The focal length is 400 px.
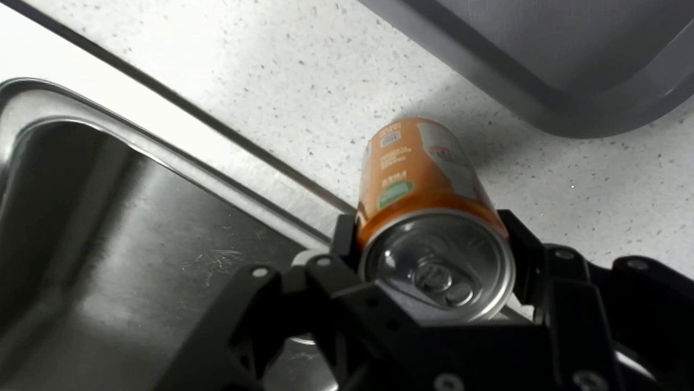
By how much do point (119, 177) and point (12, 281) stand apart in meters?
0.140

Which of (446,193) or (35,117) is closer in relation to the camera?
(446,193)

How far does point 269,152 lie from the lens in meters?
0.247

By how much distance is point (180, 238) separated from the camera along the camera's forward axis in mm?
448

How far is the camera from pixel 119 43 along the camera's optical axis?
220 mm

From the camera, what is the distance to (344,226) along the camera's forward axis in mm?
156

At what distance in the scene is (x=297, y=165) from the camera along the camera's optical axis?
9.84 inches

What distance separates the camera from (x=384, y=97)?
22.6 cm

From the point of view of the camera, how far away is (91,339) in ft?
1.640

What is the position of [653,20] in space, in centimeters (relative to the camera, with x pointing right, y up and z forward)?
(15.0, 8.4, 19.7)

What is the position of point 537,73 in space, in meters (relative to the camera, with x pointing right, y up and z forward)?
(0.100, 0.063, 0.212)

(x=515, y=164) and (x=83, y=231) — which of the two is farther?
(x=83, y=231)

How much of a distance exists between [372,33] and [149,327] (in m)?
0.491

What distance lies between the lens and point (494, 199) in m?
0.253

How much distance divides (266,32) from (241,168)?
8.6 cm

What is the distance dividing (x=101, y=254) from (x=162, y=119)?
0.999ft

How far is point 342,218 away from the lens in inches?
6.38

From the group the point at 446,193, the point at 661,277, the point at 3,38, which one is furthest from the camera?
the point at 3,38

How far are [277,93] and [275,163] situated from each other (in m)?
0.045

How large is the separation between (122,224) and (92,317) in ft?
0.522

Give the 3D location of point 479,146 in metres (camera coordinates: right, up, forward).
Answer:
(0.077, 0.026, 0.236)

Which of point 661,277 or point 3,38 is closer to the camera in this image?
point 661,277

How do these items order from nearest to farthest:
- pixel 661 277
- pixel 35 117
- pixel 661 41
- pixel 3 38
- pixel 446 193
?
pixel 661 277 < pixel 446 193 < pixel 661 41 < pixel 3 38 < pixel 35 117
